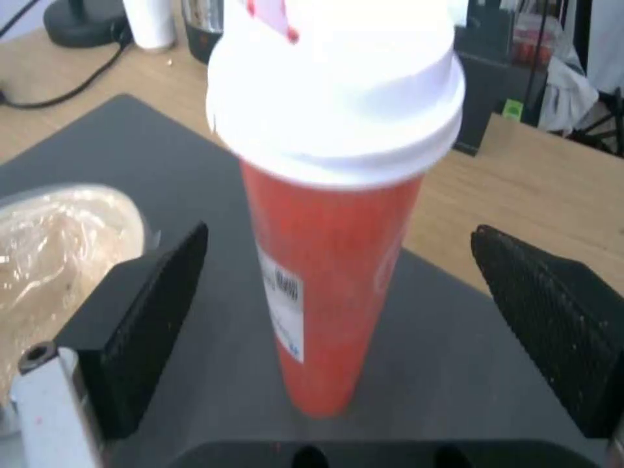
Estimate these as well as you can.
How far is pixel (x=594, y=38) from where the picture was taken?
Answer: Roughly 81.5 inches
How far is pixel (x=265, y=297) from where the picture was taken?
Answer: Roughly 10.7 inches
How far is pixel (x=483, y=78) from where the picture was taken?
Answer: Roughly 13.8 inches
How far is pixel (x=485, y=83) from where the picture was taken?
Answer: Roughly 13.8 inches
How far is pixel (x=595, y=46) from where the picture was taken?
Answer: Roughly 82.5 inches
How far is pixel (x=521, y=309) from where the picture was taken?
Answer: Roughly 3.8 inches
